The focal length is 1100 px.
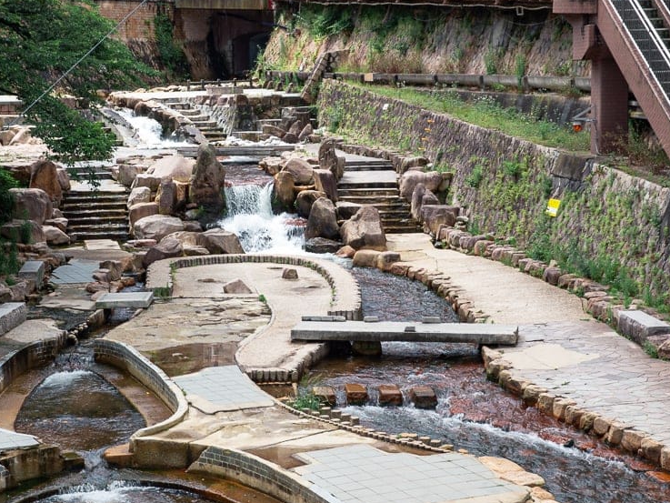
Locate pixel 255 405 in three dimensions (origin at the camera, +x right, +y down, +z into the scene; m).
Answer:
(-1.11, 2.17, 15.47)

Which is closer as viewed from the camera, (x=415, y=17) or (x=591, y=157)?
(x=591, y=157)

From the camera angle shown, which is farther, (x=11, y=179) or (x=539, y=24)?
(x=539, y=24)

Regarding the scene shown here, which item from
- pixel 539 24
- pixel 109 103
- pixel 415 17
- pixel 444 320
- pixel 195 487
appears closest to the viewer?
pixel 195 487

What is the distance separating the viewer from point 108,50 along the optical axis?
24339 mm

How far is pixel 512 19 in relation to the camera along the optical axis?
32948 millimetres

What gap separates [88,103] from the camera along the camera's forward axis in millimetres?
25342

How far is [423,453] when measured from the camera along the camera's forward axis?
13.7m

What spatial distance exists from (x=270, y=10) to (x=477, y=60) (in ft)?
76.2

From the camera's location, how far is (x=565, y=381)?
54.1 feet

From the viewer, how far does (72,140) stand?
76.8 ft

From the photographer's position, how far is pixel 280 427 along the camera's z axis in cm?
1461

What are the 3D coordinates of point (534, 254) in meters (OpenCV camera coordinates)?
(4.29, 0.06, 24.13)

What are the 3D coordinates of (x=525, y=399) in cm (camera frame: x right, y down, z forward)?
(279, 217, 1635)

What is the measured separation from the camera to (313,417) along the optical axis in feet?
49.5

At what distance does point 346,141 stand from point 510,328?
18.9 metres

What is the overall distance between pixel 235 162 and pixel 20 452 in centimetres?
2091

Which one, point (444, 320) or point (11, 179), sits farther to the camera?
point (11, 179)

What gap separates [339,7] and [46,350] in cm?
2948

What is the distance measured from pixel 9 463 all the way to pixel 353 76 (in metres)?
30.0

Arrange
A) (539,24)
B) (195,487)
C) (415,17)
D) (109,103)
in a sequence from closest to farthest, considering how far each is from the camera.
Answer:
(195,487)
(539,24)
(415,17)
(109,103)

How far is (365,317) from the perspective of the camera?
69.3 ft

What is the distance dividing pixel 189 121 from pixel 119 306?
1949cm
